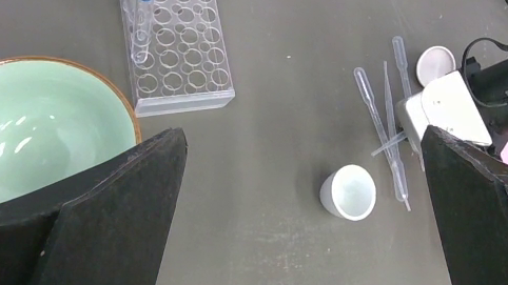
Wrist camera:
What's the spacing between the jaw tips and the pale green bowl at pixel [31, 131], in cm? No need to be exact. around 22cm
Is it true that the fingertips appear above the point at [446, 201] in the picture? yes
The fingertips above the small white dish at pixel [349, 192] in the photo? yes
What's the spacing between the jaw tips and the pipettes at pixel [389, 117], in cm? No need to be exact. around 31cm
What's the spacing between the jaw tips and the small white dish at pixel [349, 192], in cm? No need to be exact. around 24cm
